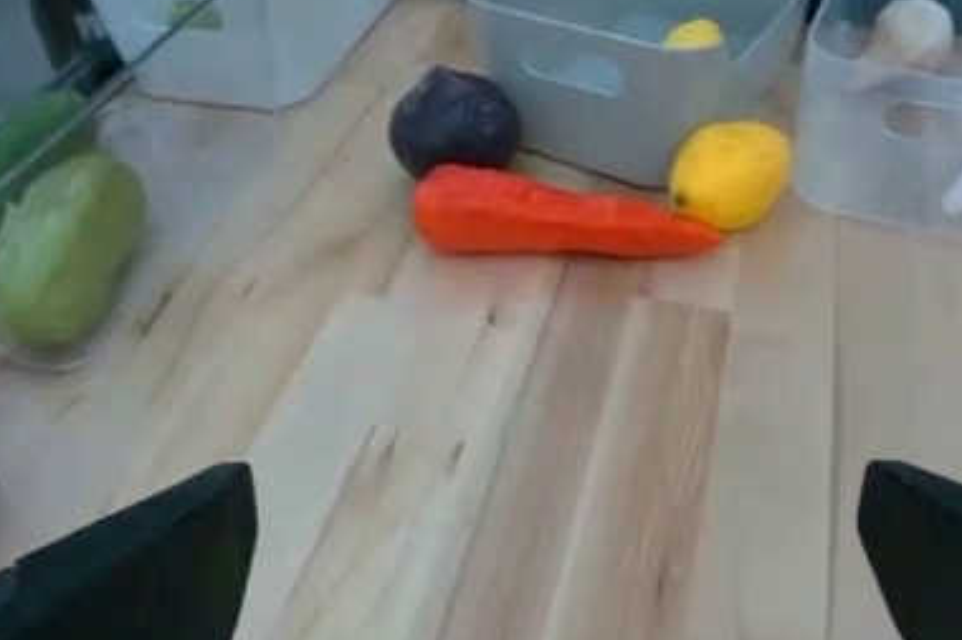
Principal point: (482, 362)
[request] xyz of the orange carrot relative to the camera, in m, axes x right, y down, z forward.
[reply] [0.000, -0.070, 0.376]
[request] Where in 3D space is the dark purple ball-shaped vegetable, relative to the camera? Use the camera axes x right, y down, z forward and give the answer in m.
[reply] [-0.013, -0.118, 0.395]
